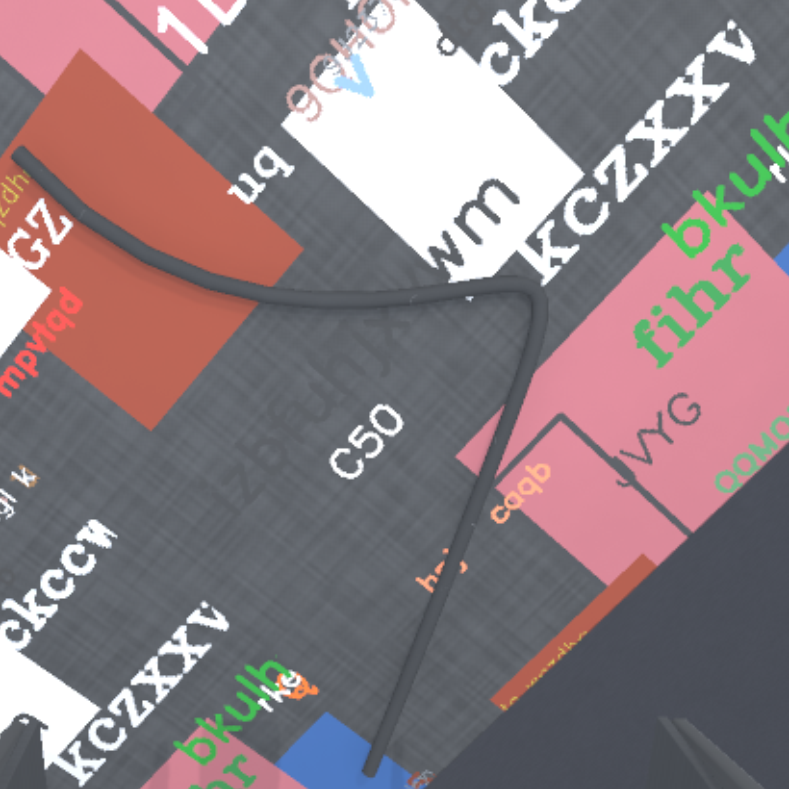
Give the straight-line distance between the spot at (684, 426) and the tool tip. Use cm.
27.6 cm
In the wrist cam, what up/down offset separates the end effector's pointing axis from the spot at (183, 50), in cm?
up 14.4 cm
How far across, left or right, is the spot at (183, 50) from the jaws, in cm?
left 4.8 cm
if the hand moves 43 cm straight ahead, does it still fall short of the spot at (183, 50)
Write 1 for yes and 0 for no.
0
